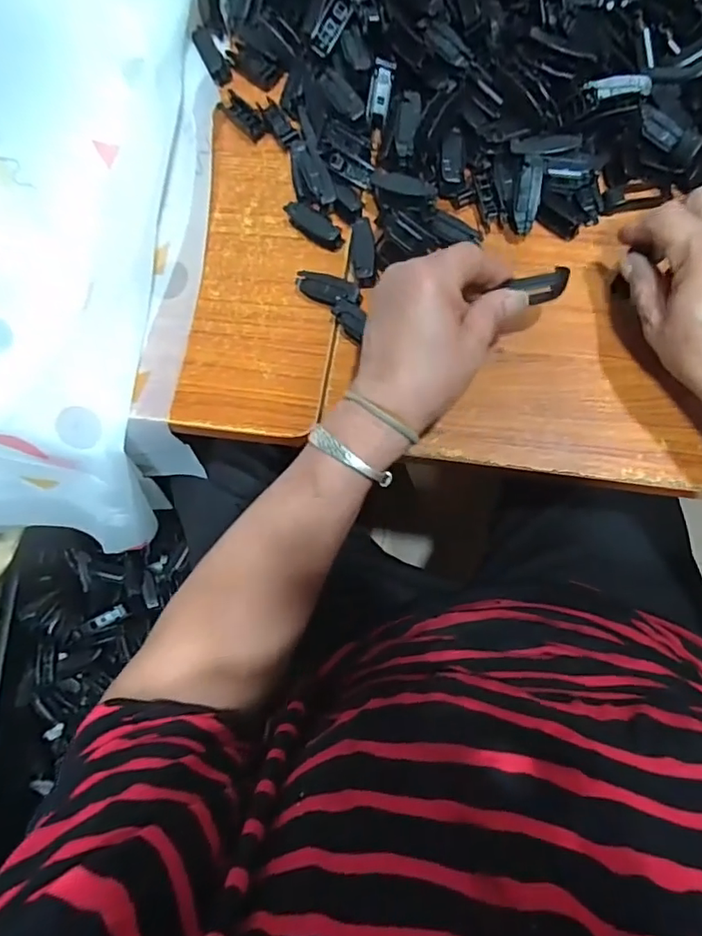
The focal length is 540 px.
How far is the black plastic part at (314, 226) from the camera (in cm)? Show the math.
Endpoints: (288, 203), (341, 247)
True size ≈ 5.3 cm
Size in the image = √((341 - 288)² + (247 - 203)²) = 69 px
Distance = focal length × true size / size in the image = 540 × 5.3 / 69 = 41.5 cm
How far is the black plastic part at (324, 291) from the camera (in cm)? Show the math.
Endpoints: (295, 281), (361, 300)
True size ≈ 5.1 cm
Size in the image = √((361 - 295)² + (300 - 281)²) = 69 px
Distance = focal length × true size / size in the image = 540 × 5.1 / 69 = 39.9 cm
